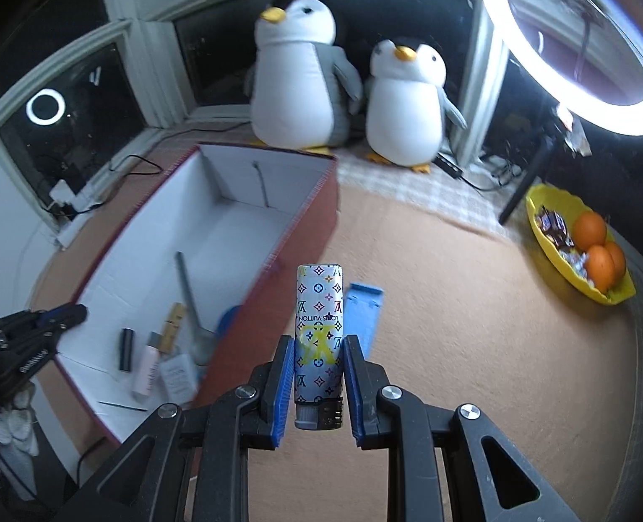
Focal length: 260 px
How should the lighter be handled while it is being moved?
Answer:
Grip gently, away from heat.
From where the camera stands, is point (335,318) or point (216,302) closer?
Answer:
Point (335,318)
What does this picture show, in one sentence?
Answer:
A black two-jawed gripper holds a colourful patterned lighter over a brown surface, with an open box of small items, two toy penguins and a yellow bowl of oranges and wrapped sweets around it.
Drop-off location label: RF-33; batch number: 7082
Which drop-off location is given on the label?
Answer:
The drop-off location is RF-33.
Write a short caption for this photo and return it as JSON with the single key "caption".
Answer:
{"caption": "A gripper holds a patterned lighter above a brown surface, with two plush penguins and a yellow bowl of oranges behind"}
